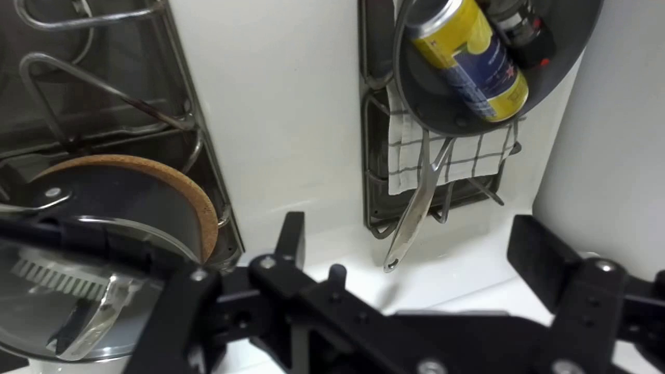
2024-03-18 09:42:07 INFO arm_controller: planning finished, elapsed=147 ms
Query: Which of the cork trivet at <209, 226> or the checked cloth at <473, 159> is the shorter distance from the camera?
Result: the cork trivet
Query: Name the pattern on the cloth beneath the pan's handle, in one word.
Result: Checked
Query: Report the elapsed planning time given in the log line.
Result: The elapsed planning time was 147 ms.
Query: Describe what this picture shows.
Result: A robot gripper is over a white stovetop with black grates, where a pan holds a yellow and blue can and a dark bottle, with a glass lid and a cork-coloured round item at the left.
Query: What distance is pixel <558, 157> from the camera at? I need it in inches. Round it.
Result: about 23 in
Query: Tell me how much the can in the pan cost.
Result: Can't tell from the photo.
